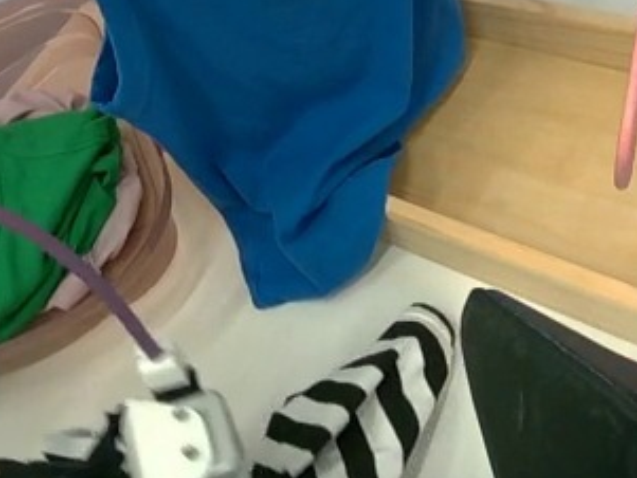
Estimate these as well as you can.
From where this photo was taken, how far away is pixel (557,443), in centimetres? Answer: 11.1 centimetres.
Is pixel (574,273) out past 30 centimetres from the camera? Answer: yes
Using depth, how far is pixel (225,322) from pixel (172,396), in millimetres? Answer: roughly 294 millimetres
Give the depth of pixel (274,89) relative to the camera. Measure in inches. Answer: It's 24.6 inches away.
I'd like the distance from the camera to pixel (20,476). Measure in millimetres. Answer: Pixel (20,476) sits about 330 millimetres away.
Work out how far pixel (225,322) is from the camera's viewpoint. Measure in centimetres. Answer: That's 68.6 centimetres.
